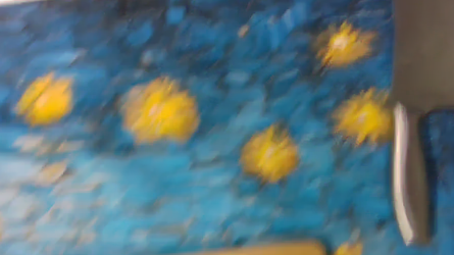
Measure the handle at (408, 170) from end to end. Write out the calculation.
Real size ≈ 12.0 cm
Endpoints: (405, 107), (413, 244)
Size in the image = √((413 - 405)² + (244 - 107)²) = 137 px
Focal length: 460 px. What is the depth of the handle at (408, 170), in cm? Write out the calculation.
Distance = focal length · real size / size in the image = 460 · 12.0 / 137 = 40.3 cm
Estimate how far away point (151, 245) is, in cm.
41.0
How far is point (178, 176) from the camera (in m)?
0.41
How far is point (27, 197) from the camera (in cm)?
41.2
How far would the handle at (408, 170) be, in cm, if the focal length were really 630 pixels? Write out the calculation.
Distance = focal length · real size / size in the image = 630 · 12.0 / 137 = 55.2 cm
